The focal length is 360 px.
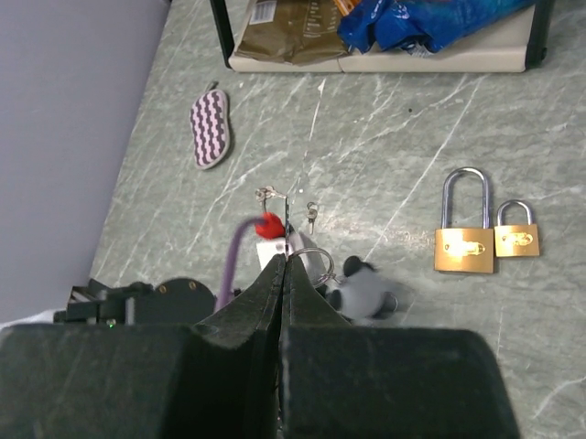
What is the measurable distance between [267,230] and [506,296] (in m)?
0.24

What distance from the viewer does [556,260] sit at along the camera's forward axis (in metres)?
0.34

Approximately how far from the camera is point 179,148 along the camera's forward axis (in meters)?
0.71

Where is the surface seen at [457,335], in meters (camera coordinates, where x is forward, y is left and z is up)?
(0.035, -0.015, -0.011)

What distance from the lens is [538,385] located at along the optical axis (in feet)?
1.06

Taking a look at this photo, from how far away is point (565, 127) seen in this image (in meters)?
0.35

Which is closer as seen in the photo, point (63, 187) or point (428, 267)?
point (428, 267)

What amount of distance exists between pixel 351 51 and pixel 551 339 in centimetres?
40.3

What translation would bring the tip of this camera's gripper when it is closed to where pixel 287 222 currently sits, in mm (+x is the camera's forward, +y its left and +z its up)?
(161, 6, 14)

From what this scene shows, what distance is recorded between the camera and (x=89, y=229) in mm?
813

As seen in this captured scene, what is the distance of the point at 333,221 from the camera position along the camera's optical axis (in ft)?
1.57

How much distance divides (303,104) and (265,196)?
152 mm

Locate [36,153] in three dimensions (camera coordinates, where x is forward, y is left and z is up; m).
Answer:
(0.715, 0.529, 0.129)

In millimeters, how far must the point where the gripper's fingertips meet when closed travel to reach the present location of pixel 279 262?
16

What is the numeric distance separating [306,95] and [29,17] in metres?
0.57

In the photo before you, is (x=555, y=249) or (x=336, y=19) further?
(x=336, y=19)

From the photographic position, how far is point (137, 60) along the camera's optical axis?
0.85 meters

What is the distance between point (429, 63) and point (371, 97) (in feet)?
0.28

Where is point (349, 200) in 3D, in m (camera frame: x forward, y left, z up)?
(0.471, -0.065, 0.022)

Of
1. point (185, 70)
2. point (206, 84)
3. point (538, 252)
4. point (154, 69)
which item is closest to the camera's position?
point (538, 252)

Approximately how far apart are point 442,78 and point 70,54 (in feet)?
2.41

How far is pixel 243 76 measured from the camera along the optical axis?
2.120 feet

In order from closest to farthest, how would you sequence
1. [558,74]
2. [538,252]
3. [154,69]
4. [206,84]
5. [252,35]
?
[538,252], [558,74], [252,35], [206,84], [154,69]

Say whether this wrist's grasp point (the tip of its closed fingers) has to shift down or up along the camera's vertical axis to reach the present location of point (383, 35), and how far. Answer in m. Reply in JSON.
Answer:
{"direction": "up", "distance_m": 0.212}

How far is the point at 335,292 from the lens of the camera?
398 millimetres

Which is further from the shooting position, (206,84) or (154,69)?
(154,69)

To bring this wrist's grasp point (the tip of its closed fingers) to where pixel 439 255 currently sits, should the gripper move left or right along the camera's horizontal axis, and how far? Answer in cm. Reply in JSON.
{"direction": "right", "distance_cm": 15.4}
